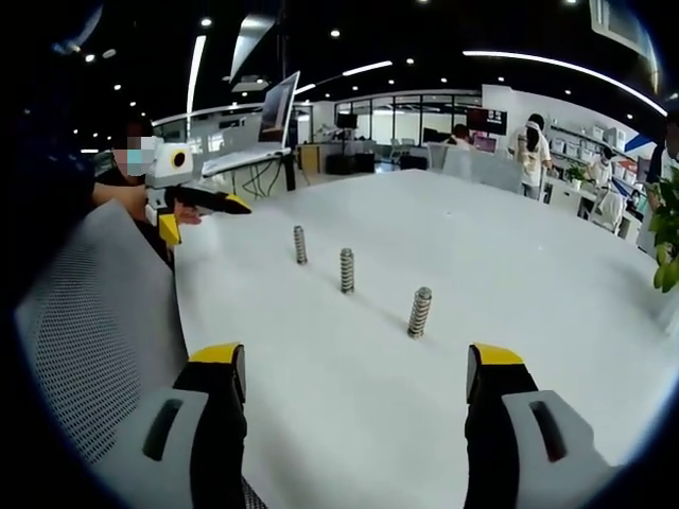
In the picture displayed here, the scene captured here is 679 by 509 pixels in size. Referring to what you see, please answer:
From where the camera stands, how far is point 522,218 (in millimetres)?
525

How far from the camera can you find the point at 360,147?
5337mm

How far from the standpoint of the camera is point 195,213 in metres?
0.31

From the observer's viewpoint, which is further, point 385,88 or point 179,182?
point 385,88

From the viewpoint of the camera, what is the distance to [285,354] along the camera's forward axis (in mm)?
193

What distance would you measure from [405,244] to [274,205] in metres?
0.41

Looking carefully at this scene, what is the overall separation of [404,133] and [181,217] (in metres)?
6.33

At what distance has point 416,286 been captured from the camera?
0.28 metres

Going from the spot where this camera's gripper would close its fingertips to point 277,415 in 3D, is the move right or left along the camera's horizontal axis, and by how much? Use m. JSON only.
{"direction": "left", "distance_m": 0.060}

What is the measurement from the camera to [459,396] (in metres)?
0.14

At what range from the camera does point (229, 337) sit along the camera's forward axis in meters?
0.20

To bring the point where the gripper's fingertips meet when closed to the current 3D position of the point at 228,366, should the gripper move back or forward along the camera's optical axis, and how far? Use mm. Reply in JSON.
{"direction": "back", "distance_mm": 58}

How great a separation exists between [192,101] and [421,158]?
590.4 cm

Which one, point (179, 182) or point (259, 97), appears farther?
point (259, 97)

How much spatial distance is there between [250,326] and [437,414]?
205mm

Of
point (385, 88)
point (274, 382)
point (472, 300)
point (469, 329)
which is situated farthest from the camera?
point (385, 88)

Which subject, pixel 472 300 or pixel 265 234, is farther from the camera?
pixel 265 234

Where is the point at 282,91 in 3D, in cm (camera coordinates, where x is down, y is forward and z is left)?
(-50.2, 56.5, 20.9)

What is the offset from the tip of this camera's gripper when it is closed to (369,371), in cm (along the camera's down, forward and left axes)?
(4.6, 5.1, -1.5)

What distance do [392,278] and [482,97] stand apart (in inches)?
242.30

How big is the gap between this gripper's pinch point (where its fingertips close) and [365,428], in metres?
0.07

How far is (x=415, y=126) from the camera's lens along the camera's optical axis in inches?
208.55

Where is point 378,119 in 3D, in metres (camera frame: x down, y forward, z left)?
(-3.650, 5.521, -0.829)

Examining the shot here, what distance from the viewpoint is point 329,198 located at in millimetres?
658

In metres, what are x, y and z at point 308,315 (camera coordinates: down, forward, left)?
(0.074, 0.242, 0.045)

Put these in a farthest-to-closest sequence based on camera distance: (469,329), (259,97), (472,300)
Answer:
(259,97), (472,300), (469,329)

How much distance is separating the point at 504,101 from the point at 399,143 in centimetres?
319.2
